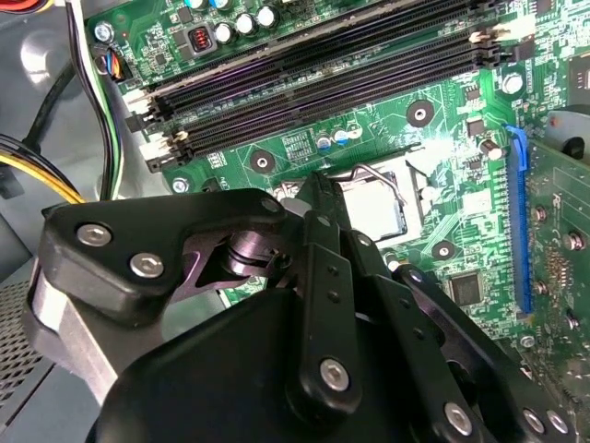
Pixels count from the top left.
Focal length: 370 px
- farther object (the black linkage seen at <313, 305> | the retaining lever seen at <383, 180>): The retaining lever
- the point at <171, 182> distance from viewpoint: 0.184 metres
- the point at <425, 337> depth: 0.085 metres
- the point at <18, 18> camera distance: 0.159 metres
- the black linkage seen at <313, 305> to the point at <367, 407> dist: 0.022 metres
